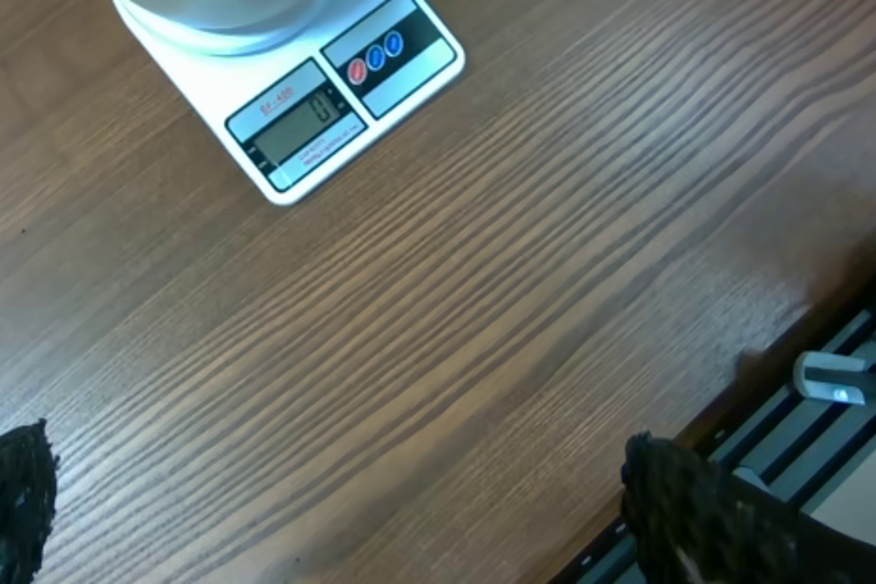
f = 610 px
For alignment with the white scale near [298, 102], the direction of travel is left.
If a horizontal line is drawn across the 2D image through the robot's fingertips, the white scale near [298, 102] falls above it.
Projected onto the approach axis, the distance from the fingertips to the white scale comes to 11 in.
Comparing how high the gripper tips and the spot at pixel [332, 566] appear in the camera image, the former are higher.
